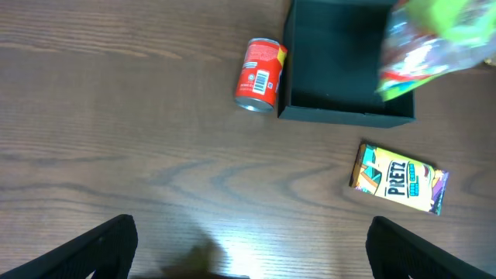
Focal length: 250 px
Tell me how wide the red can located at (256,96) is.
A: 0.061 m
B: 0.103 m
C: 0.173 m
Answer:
A
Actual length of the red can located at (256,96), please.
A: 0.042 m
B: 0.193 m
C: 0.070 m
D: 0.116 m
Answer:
D
